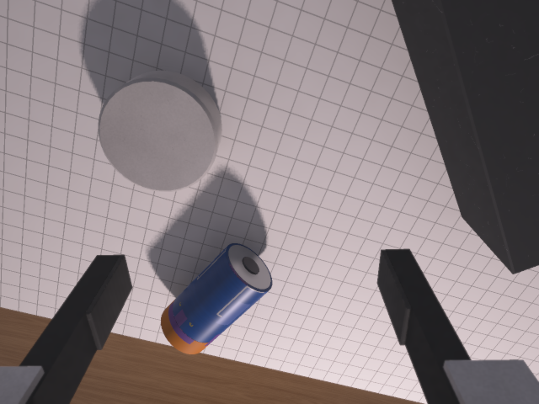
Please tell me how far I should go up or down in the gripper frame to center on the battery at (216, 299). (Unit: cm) 4.8 cm down
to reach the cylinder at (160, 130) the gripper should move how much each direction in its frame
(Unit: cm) 4.2 cm left, 3.8 cm up, 4.8 cm forward
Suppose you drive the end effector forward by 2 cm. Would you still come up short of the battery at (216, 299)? Yes
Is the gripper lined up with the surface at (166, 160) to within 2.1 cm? No
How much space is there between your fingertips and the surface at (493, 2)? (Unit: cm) 11.8 cm
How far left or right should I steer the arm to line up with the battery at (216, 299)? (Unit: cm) 2.2 cm left
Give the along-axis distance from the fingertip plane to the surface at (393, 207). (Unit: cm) 7.2 cm
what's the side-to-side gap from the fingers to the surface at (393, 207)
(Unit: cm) 7.4 cm right
